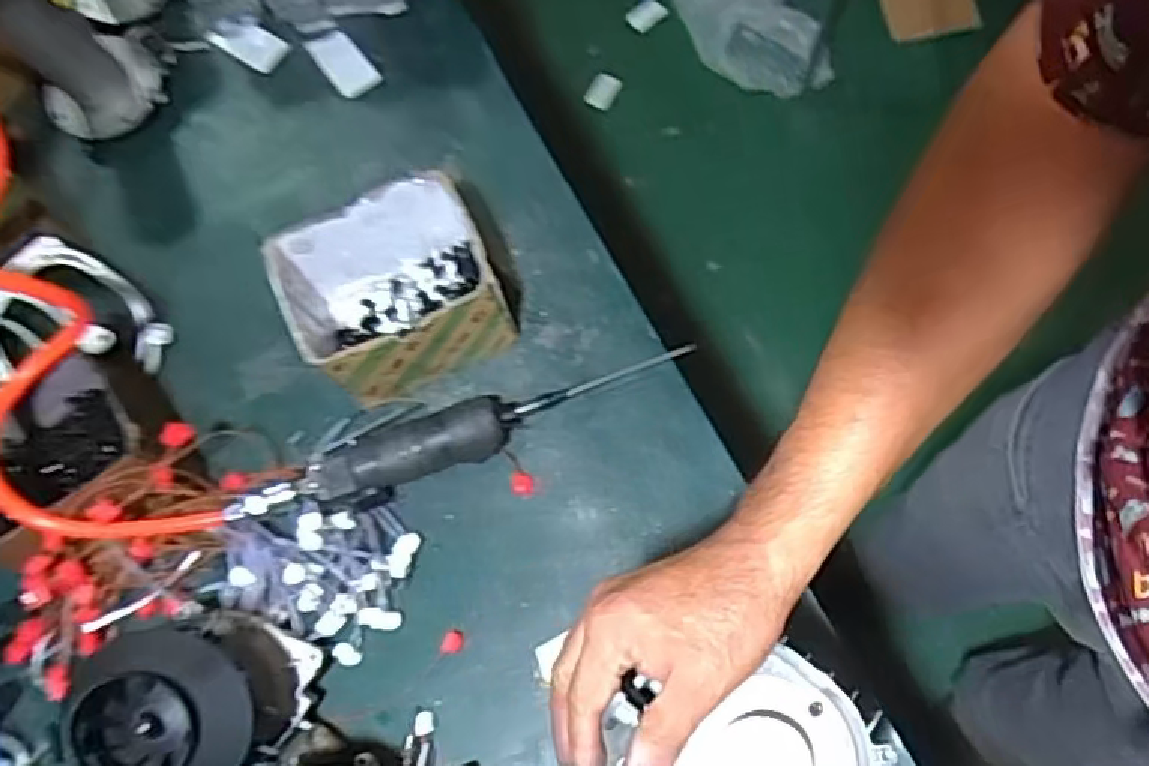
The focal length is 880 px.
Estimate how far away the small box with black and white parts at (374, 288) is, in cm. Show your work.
Edge pixels: (292, 342), (489, 249)
True span ≈ 16.5 cm
Span in pixels = √((489 − 292)² + (342 − 249)²) = 218 px
Distance from the camera = focal length × true span ÷ span in pixels = 880 × 16.5 ÷ 218 = 66.6 cm
